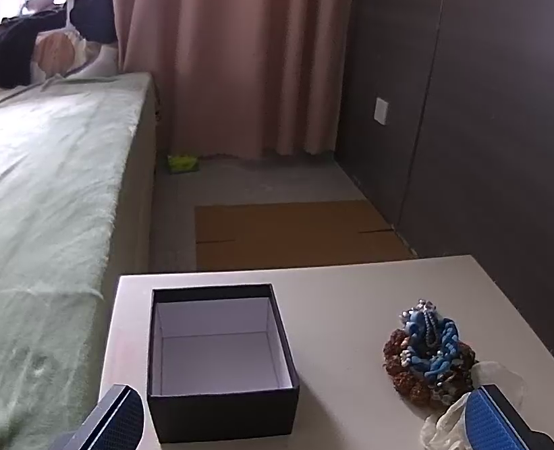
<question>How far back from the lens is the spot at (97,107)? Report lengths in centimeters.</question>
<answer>The depth is 108.1cm.</answer>
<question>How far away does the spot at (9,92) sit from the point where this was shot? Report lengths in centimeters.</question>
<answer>It's about 135.0cm away.</answer>
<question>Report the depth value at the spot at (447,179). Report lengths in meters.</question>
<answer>About 1.092m.</answer>
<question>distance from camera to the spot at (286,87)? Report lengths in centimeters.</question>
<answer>Approximately 165.8cm.</answer>
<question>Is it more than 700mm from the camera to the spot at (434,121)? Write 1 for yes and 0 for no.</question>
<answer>1</answer>
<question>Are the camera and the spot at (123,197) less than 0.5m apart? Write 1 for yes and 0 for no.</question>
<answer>0</answer>
